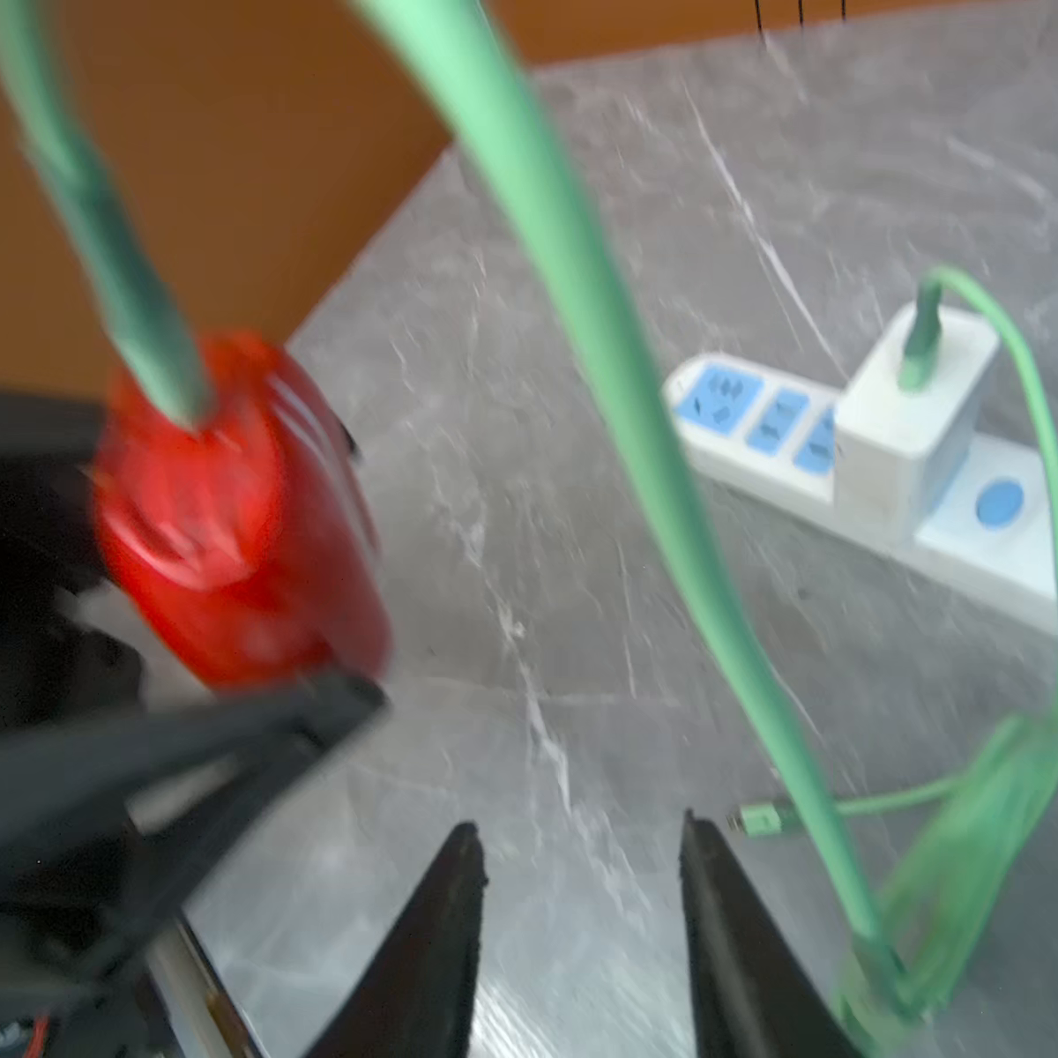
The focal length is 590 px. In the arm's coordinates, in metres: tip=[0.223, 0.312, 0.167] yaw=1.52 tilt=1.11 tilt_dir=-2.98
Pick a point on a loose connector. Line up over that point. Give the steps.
Loose connector: at (762, 819)
Where the gripper would land: (754, 913)
Gap right in the picture: about 0.007 m
Gap up in the picture: about 0.027 m
Picture right, in the arm's axes = (cos(yaw), sin(yaw)) = (cos(1.52), sin(1.52)) = (0.051, 0.999)
Picture up, in the arm's axes = (-sin(yaw), cos(yaw)) = (-0.999, 0.051)
Move = gap right * picture right + gap up * picture up = 0.007 * (0.051, 0.999) + 0.027 * (-0.999, 0.051) = (-0.027, 0.008) m
Goal = tip + move = (0.223, 0.312) + (-0.027, 0.008) = (0.196, 0.320) m
Distance to move = sqrt((-0.027)^2 + 0.008^2) = 0.028 m
Lined up before moving (within 0.02 m)? 0.028 >= 0.02, so no
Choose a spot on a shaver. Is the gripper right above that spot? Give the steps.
Shaver: at (240, 532)
Where the gripper would land: (754, 913)
Gap right in the picture: about -0.030 m
Gap up in the picture: about 0.032 m
Picture right, in the arm's axes = (cos(yaw), sin(yaw)) = (cos(1.52), sin(1.52)) = (0.051, 0.999)
Picture up, in the arm's axes = (-sin(yaw), cos(yaw)) = (-0.999, 0.051)
Move = gap right * picture right + gap up * picture up = -0.030 * (0.051, 0.999) + 0.032 * (-0.999, 0.051) = (-0.033, -0.028) m
Goal = tip + move = (0.223, 0.312) + (-0.033, -0.028) = (0.190, 0.284) m
Distance to move = sqrt((-0.033)^2 + (-0.028)^2) = 0.043 m
Lined up (within 0.02 m)? 0.043 >= 0.02, so no
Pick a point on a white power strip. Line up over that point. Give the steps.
White power strip: at (762, 422)
Where the gripper would land: (754, 913)
Gap right in the picture: about 0.036 m
Gap up in the picture: about 0.176 m
Picture right, in the arm's axes = (cos(yaw), sin(yaw)) = (cos(1.52), sin(1.52)) = (0.051, 0.999)
Picture up, in the arm's axes = (-sin(yaw), cos(yaw)) = (-0.999, 0.051)
Move = gap right * picture right + gap up * picture up = 0.036 * (0.051, 0.999) + 0.176 * (-0.999, 0.051) = (-0.174, 0.045) m
Goal = tip + move = (0.223, 0.312) + (-0.174, 0.045) = (0.049, 0.357) m
Distance to move = sqrt((-0.174)^2 + 0.045^2) = 0.180 m
Lined up before moving (within 0.02 m)? 0.180 >= 0.02, so no
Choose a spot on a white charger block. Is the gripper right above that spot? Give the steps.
White charger block: at (913, 413)
Where the gripper would land: (754, 913)
Gap right in the picture: about 0.082 m
Gap up in the picture: about 0.118 m
Picture right, in the arm's axes = (cos(yaw), sin(yaw)) = (cos(1.52), sin(1.52)) = (0.051, 0.999)
Picture up, in the arm's axes = (-sin(yaw), cos(yaw)) = (-0.999, 0.051)
Move = gap right * picture right + gap up * picture up = 0.082 * (0.051, 0.999) + 0.118 * (-0.999, 0.051) = (-0.114, 0.088) m
Goal = tip + move = (0.223, 0.312) + (-0.114, 0.088) = (0.109, 0.400) m
Distance to move = sqrt((-0.114)^2 + 0.088^2) = 0.144 m
Lined up (within 0.02 m)? 0.144 >= 0.02, so no
